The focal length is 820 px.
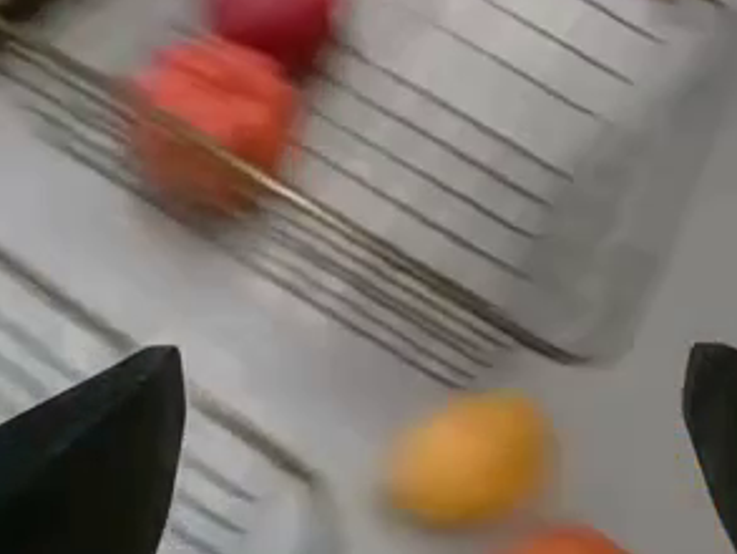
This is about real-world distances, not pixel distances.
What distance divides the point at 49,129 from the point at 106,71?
48 mm

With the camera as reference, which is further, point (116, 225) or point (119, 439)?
point (116, 225)

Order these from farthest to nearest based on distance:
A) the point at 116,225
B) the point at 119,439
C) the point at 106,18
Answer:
the point at 106,18, the point at 116,225, the point at 119,439

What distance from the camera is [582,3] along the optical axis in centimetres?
54.5

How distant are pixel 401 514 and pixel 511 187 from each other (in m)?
0.194

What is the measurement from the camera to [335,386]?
37.8 centimetres

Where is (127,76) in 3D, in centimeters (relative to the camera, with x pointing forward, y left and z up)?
(42.8, 12.9, 10.7)

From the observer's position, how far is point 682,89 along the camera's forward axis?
1.747 ft

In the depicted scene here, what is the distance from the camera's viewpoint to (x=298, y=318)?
0.389 meters

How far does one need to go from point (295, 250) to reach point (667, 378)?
204 millimetres

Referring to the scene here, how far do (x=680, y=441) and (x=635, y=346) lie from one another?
0.053m

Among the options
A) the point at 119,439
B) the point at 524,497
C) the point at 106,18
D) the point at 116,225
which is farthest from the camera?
the point at 106,18

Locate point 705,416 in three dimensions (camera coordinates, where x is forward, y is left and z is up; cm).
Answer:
(10.3, -4.2, -1.7)

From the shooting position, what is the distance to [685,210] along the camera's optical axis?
484 millimetres

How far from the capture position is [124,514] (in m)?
0.088

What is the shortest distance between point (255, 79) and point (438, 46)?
0.161 metres

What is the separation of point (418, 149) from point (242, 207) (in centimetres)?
11.0

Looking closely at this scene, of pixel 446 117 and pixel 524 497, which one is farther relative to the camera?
pixel 446 117

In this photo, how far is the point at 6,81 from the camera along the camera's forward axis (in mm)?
407

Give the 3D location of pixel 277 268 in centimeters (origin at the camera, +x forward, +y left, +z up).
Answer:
(39.9, 4.5, 0.5)

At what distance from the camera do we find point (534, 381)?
0.406 m

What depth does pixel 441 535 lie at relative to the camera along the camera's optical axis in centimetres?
36.0

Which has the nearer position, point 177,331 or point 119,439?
point 119,439
